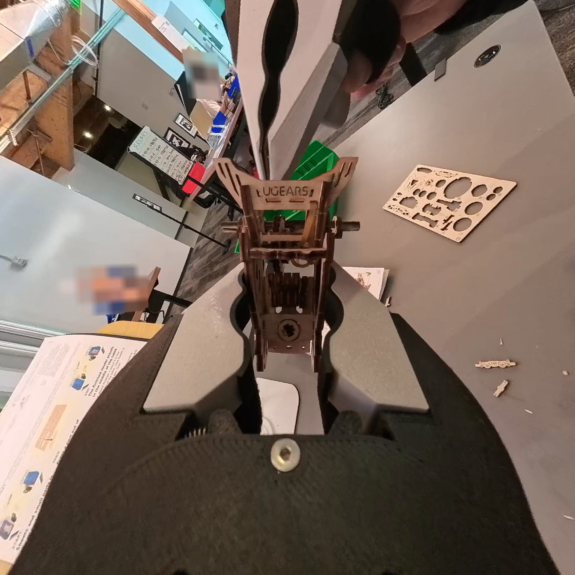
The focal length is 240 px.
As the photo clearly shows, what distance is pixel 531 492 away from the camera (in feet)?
0.659

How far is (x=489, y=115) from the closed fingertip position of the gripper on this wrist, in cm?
43.6

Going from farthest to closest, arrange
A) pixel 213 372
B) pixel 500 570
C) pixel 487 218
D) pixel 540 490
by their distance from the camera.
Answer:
pixel 487 218, pixel 540 490, pixel 213 372, pixel 500 570

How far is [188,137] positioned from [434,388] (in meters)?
4.671

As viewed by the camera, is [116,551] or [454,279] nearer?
[116,551]

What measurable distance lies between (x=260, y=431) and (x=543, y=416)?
403 mm

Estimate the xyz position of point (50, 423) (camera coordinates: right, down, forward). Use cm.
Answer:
(-36.4, 20.8, 37.0)

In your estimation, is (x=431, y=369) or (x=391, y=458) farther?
(x=431, y=369)

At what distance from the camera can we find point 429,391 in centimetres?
6.5

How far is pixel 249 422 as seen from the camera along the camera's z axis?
1.375 ft

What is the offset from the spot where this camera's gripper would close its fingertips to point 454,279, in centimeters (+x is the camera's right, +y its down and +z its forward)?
(21.5, 0.6, 15.8)

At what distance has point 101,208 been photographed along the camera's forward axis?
4134mm

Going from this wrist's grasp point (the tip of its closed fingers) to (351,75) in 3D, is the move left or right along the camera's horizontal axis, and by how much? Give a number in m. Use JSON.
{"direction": "right", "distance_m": 0.031}

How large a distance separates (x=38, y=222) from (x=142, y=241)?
133.4 cm

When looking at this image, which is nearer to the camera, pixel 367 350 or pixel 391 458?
pixel 391 458

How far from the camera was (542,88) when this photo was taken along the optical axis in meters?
0.315

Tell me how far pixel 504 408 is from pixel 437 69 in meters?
0.606

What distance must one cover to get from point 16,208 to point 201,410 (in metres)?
5.265

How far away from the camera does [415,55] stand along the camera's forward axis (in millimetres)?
1330

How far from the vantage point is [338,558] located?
3.7 centimetres

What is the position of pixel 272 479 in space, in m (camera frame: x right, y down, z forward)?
(-0.003, 0.036, 0.046)

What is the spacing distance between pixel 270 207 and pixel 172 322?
0.201 ft

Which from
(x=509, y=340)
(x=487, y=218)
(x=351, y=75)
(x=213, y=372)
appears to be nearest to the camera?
(x=213, y=372)

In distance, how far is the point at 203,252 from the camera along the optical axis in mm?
4339

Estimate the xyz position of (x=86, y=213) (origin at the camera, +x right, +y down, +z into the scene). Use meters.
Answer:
(-3.319, -1.223, 3.981)

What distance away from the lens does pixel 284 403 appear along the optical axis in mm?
450

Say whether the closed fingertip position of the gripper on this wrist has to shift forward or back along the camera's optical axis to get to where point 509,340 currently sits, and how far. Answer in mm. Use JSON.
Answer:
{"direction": "forward", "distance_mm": 96}
